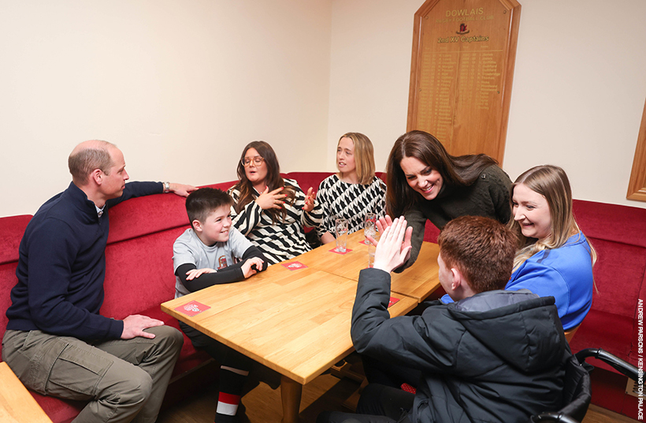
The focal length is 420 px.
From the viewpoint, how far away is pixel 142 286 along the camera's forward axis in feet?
7.93

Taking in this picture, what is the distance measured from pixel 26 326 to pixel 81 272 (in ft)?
0.93

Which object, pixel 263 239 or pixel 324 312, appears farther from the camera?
pixel 263 239

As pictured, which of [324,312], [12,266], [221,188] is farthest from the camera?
[221,188]

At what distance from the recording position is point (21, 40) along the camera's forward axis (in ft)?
7.01

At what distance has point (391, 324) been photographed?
126cm

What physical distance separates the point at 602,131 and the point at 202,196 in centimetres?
277

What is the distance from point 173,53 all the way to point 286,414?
237 centimetres

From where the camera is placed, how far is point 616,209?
2.71m

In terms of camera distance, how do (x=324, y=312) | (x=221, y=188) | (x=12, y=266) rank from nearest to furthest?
(x=324, y=312) < (x=12, y=266) < (x=221, y=188)

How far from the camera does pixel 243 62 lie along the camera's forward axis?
3322 mm

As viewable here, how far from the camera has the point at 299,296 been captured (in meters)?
1.77

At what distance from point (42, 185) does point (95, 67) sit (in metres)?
0.74

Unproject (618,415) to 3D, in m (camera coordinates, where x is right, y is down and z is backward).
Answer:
(1.55, 1.07, -2.20)

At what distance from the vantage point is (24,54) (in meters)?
2.16

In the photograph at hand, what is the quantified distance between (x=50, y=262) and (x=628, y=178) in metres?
3.47

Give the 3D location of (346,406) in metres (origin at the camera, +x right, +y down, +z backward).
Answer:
(0.12, 1.03, -2.21)

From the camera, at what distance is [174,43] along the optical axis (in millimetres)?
2830

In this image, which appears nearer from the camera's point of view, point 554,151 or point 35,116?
point 35,116

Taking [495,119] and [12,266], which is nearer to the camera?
[12,266]

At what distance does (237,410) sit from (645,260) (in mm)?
2530

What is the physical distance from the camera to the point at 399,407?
1.46m

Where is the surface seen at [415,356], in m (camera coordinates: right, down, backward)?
(0.26, 0.40, -1.17)
